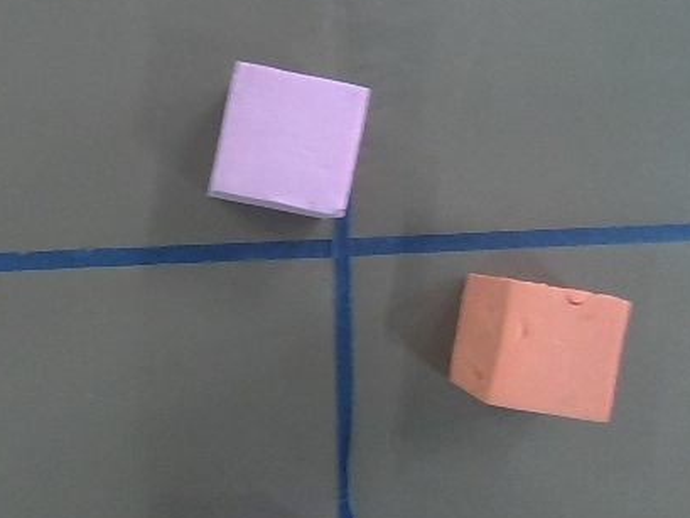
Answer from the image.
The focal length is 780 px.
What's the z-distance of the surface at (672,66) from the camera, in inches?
~17.9 inches.

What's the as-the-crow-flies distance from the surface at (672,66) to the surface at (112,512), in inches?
~15.3 inches.

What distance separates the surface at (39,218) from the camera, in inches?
~15.3 inches.

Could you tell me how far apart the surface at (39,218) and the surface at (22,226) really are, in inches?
~0.4 inches.

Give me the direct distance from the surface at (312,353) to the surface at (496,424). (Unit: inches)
~4.3 inches.

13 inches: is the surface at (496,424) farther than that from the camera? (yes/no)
Yes.

